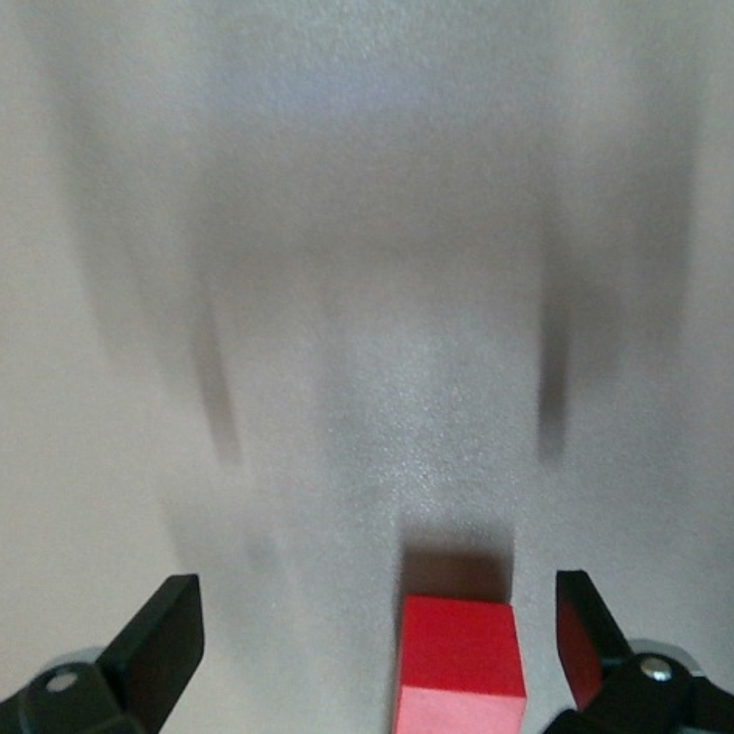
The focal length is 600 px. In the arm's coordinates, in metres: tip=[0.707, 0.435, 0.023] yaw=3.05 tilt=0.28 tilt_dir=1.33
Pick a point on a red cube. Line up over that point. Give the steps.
Red cube: at (462, 686)
Spot straight below the gripper: (386, 524)
Gap right in the picture: about 0.024 m
Gap up in the picture: about -0.028 m
Picture right, in the arm's axes = (cos(yaw), sin(yaw)) = (cos(3.05), sin(3.05)) = (-0.996, 0.091)
Picture up, in the arm's axes = (-sin(yaw), cos(yaw)) = (-0.091, -0.996)
Move = gap right * picture right + gap up * picture up = 0.024 * (-0.996, 0.091) + (-0.028) * (-0.091, -0.996) = (-0.021, 0.030) m
New position = tip + move = (0.707, 0.435) + (-0.021, 0.030) = (0.686, 0.465) m
Distance to move = sqrt((-0.021)^2 + 0.030^2) = 0.037 m
Already lined up (within 0.02 m)? 0.037 >= 0.02, so no
